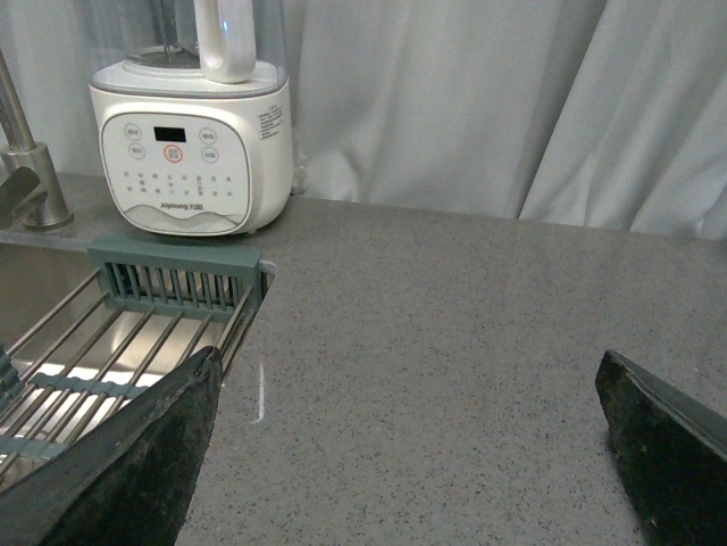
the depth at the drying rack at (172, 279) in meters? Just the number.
0.535
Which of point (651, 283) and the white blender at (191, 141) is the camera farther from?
point (651, 283)
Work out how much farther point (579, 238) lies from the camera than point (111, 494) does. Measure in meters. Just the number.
0.557
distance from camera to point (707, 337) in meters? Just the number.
0.457
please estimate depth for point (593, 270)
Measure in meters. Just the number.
0.553
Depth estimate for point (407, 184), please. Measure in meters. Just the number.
0.639
